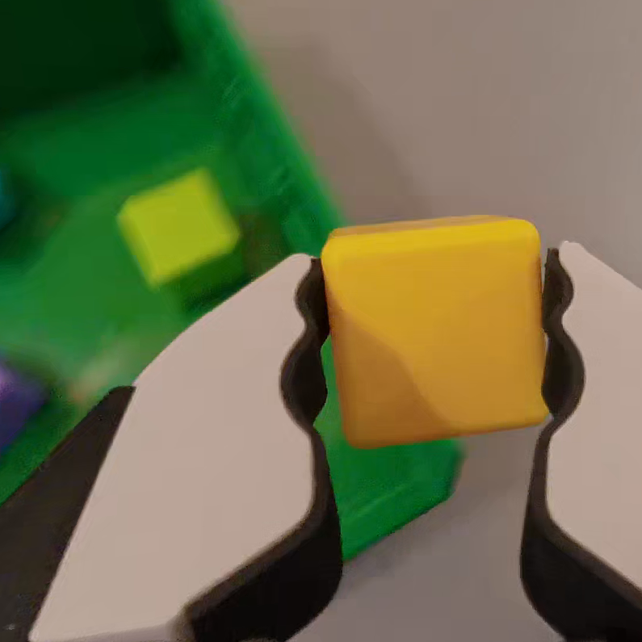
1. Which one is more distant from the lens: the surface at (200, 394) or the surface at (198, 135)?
the surface at (198, 135)
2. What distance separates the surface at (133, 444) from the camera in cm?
about 8.9 cm
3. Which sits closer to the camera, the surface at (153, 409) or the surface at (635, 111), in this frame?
the surface at (153, 409)
